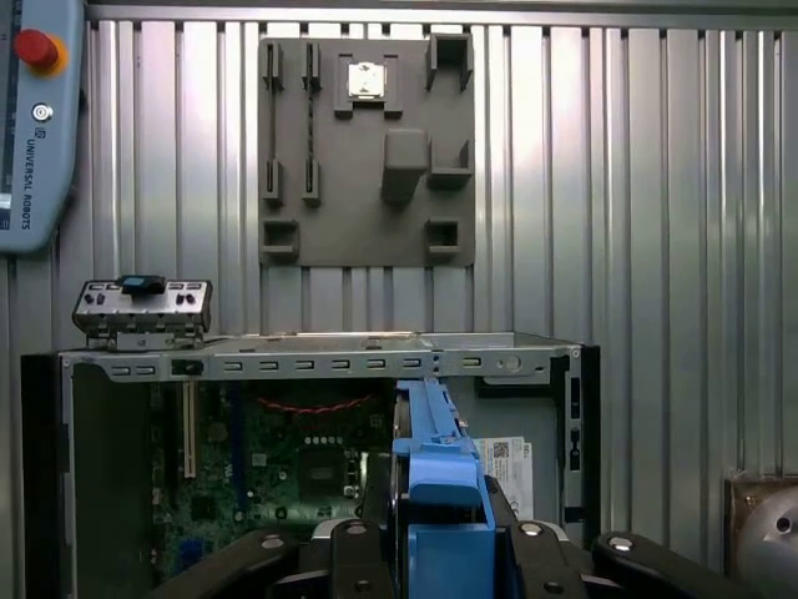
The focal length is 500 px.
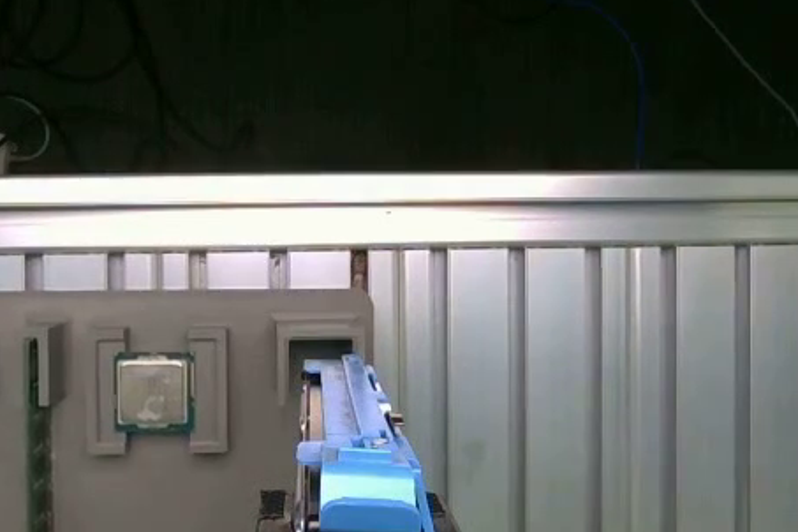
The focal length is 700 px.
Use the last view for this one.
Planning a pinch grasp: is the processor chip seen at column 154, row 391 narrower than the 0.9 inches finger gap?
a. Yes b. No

b.

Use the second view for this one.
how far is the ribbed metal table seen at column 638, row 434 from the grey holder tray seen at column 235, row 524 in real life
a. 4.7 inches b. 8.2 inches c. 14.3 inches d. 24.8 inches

b.

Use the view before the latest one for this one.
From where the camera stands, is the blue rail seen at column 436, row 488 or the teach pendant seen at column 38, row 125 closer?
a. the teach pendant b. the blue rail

b.

